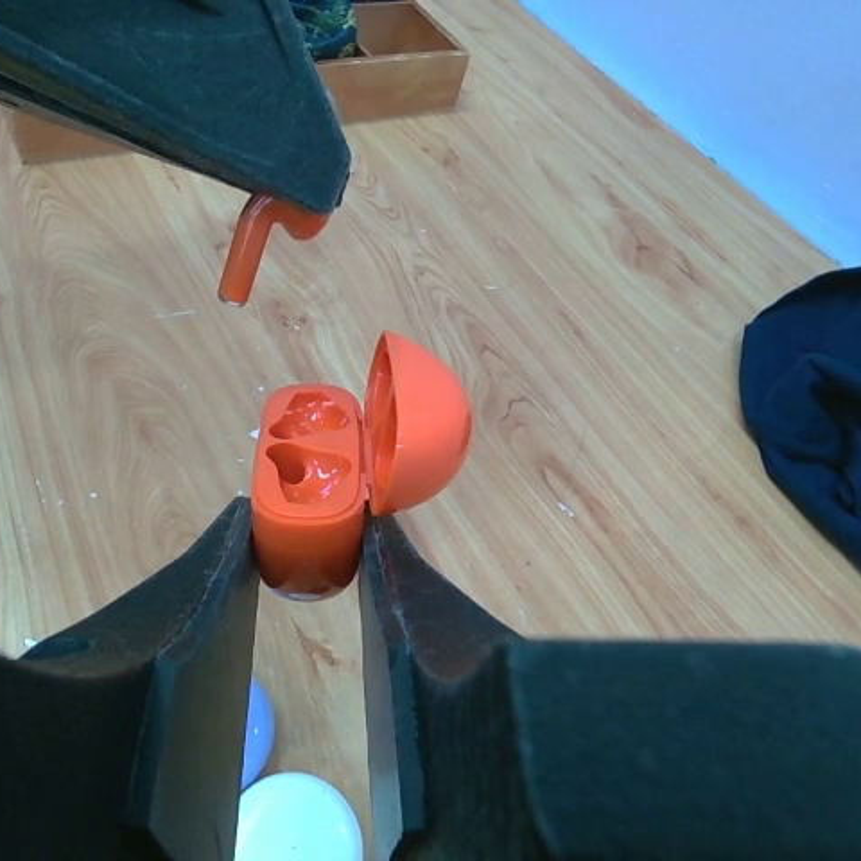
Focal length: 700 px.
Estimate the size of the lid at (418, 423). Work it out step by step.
True size ≈ 3.0 cm
Endpoints: (418, 345), (418, 503)
Size in pixels = 503 - 345 = 158 px
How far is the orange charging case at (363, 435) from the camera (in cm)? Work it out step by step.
True size ≈ 4.7 cm
Endpoints: (255, 545), (437, 360)
Size in pixels = sqrt((437 - 255)^2 + (545 - 360)^2) = 260 px
Depth = focal length * true size / size in pixels = 700 * 4.7 / 260 = 12.7 cm
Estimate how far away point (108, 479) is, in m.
0.33
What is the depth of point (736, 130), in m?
0.60
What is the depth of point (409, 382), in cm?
12.2
